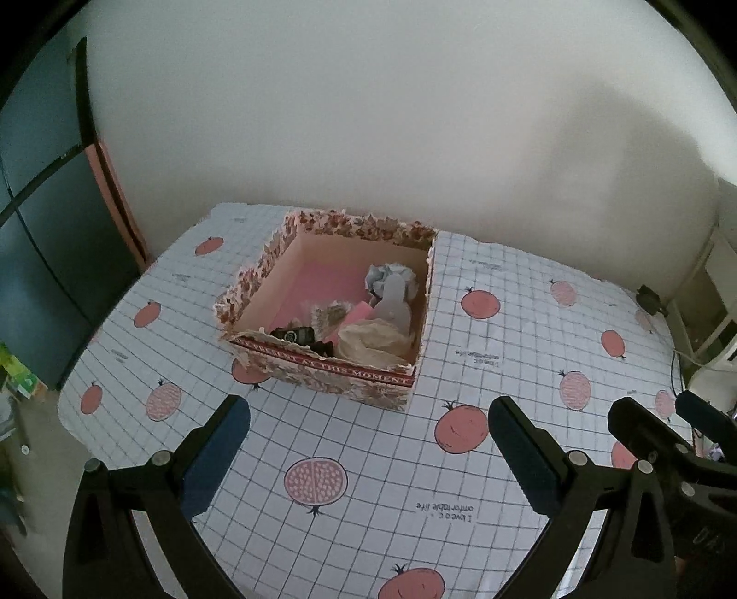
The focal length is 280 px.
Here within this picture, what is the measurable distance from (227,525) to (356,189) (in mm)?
697

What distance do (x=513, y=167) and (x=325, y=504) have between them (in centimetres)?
65.4

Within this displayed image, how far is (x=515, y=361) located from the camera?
37.5cm

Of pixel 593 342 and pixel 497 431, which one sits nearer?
pixel 497 431

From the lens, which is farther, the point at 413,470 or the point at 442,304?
the point at 442,304

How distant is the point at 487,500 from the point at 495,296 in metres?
0.330

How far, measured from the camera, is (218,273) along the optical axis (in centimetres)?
50.4

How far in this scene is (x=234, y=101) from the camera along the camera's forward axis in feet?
1.687

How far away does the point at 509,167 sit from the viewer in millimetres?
472

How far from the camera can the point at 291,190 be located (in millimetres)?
692

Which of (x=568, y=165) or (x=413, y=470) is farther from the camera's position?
(x=568, y=165)

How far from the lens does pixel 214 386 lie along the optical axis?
35.4 cm

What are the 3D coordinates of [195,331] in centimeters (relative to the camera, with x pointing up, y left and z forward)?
(-2.4, 28.8, 41.5)

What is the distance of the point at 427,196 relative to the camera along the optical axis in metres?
0.593

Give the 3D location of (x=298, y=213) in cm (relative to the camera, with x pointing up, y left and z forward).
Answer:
(16.5, 10.9, 42.0)

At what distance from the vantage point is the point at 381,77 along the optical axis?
41.3cm

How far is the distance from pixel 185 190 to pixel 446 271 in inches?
36.64
